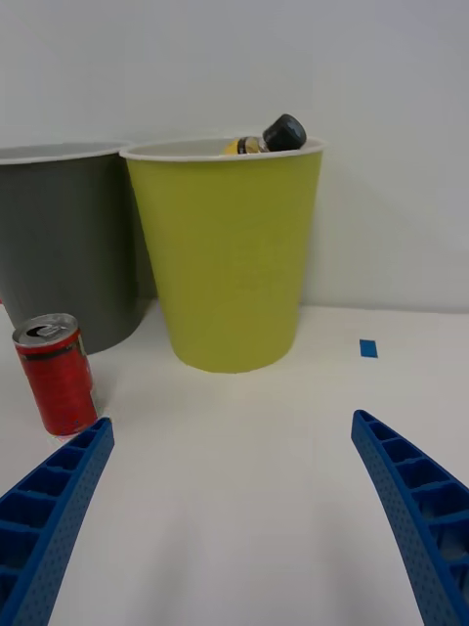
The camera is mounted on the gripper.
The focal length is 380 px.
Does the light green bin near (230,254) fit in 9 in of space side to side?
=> Yes
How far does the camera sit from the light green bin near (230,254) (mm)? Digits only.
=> 352
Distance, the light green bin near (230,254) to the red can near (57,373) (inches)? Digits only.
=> 7.1
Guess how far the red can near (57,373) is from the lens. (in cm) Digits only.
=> 31.8
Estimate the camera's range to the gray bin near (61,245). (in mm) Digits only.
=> 392
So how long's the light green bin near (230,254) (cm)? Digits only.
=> 28.0
